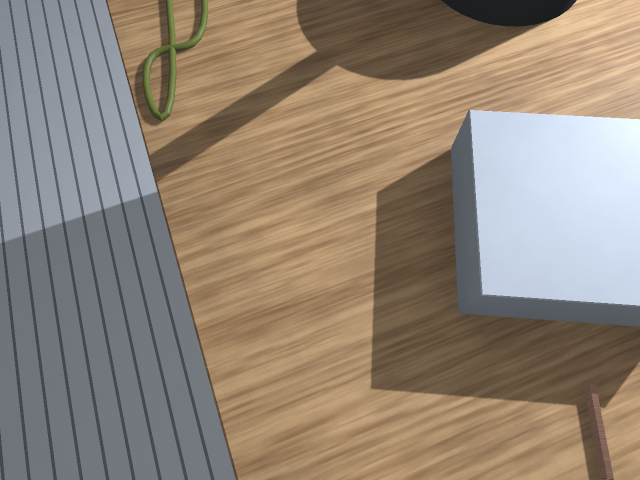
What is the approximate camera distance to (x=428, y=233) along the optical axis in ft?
1.115

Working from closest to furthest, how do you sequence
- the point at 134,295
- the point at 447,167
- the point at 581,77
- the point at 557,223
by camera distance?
the point at 557,223
the point at 447,167
the point at 581,77
the point at 134,295

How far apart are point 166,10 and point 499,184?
1.189ft

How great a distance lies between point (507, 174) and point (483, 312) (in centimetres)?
9.9

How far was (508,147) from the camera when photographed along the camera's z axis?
0.309 m

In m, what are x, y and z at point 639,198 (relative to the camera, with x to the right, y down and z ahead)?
(0.217, -0.028, 0.292)

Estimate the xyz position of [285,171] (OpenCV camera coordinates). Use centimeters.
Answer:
(-2.9, -5.8, 36.3)

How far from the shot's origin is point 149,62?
1.323ft

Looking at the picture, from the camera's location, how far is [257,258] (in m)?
0.334

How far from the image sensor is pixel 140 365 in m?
1.069

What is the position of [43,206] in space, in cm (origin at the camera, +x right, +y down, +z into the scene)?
(-79.9, -9.7, 124.2)

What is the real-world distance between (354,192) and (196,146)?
0.143 metres

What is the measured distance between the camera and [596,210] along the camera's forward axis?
0.948ft

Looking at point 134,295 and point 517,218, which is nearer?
point 517,218

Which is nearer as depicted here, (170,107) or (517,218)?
(517,218)

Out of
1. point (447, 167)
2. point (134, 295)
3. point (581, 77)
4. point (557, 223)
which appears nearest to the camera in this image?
point (557, 223)

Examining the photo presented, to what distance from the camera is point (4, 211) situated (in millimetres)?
1237

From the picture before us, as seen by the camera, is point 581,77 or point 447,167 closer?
point 447,167

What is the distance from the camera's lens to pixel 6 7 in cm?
155.1

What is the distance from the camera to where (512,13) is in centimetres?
40.9

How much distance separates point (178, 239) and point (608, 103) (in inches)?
15.49

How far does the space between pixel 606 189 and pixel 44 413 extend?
3.984 ft

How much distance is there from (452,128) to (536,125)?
76mm
